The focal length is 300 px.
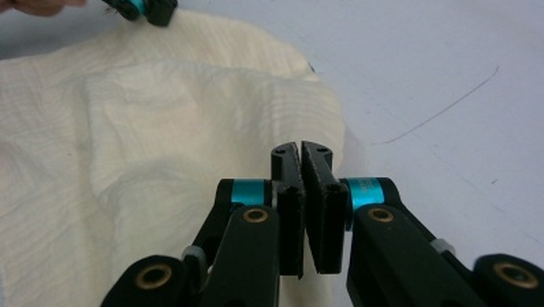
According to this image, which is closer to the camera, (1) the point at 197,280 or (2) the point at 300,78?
(1) the point at 197,280

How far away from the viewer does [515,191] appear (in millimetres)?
172

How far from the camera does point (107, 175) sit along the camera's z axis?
0.643 ft

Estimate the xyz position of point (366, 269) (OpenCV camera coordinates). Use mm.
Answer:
(21, 26, 65)

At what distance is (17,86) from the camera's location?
10.46 inches

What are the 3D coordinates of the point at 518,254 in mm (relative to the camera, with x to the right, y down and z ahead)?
(128, 53, 155)

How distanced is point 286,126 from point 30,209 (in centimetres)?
18.2

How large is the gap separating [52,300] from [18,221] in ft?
0.21

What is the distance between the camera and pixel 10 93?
0.26m

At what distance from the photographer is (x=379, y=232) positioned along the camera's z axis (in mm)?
64

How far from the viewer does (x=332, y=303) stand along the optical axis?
5.86 inches

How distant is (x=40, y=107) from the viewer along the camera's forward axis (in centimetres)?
24.9

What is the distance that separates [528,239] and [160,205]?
8.11 inches

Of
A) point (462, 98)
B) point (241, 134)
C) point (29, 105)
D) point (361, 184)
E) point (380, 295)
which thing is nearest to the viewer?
point (380, 295)

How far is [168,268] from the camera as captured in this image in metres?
0.06

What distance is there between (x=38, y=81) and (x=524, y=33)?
416 mm

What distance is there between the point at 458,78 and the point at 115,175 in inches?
10.01

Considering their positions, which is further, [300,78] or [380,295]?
[300,78]

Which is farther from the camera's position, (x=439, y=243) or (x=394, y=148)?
(x=394, y=148)

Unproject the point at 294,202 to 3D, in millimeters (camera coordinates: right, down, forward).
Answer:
(6, 13, 77)

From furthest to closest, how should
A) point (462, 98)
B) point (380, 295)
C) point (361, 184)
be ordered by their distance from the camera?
point (462, 98)
point (361, 184)
point (380, 295)

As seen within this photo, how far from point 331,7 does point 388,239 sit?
0.894 feet

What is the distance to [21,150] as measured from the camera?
0.23 m
